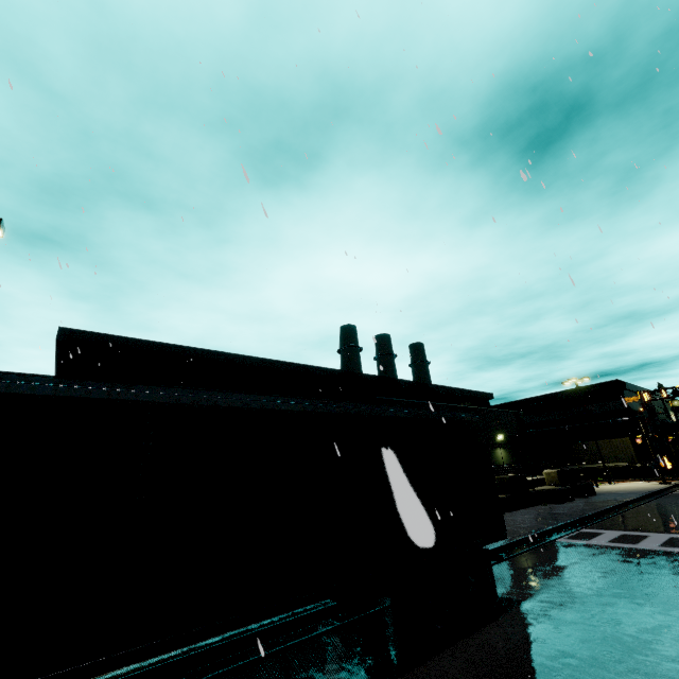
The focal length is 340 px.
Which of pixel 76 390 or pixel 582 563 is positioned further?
pixel 582 563

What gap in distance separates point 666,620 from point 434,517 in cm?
432

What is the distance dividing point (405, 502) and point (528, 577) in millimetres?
11469

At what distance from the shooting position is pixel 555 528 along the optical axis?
13672 mm

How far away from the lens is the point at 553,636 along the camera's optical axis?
19.1 feet

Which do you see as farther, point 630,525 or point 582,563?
point 630,525

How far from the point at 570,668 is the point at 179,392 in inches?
268

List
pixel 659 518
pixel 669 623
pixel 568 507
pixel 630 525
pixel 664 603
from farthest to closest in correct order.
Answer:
pixel 568 507
pixel 659 518
pixel 630 525
pixel 664 603
pixel 669 623

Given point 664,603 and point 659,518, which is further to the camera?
point 659,518

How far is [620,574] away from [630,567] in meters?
0.86

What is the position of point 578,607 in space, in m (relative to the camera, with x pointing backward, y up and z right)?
(-6.85, -5.41, 4.83)

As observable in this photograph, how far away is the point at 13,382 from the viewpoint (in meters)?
3.57

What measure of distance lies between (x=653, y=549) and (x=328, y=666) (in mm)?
11266

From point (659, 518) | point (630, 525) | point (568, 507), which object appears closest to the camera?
point (630, 525)

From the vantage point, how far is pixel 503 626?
20.6 feet

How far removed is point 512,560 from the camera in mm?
10461

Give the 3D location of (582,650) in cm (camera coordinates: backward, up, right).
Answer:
(-530, -486, 380)

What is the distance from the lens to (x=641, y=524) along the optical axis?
46.8 feet

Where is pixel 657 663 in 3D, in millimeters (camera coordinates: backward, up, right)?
(-4840, -4621, 4530)

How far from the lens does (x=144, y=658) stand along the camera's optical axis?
3.47 m

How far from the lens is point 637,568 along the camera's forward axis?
8922mm

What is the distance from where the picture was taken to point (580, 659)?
508 cm

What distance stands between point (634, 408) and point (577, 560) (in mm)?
43897
